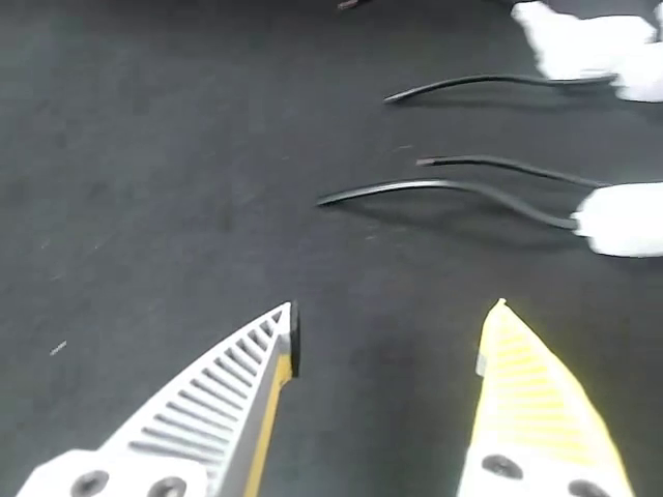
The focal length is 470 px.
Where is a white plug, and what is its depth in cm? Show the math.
Location: (622, 220)
Edges: (616, 185), (616, 256)
Size in the image = 256 - 185 = 71 px
Real size ~ 3.5 cm
Depth = focal length * real size / size in the image = 470 * 3.5 / 71 = 23.2 cm
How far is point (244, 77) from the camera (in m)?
0.270
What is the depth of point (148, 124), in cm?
25.0
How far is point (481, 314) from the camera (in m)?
0.207
